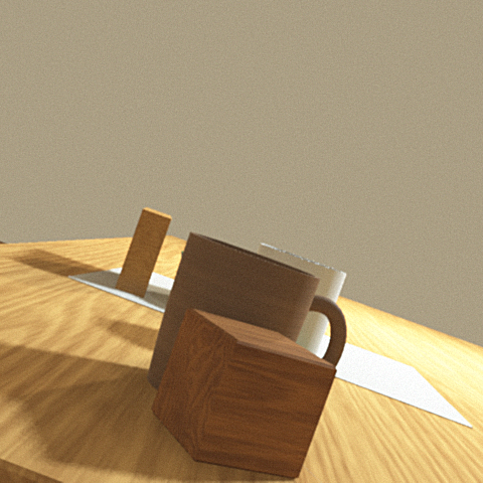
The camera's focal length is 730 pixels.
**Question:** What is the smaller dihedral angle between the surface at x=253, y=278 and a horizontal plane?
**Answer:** 89°.

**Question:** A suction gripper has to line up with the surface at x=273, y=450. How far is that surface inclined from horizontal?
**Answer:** 90°.

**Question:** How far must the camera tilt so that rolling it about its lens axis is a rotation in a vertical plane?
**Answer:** 1°.

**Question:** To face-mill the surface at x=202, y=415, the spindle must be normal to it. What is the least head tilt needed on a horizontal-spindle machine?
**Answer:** 0°.

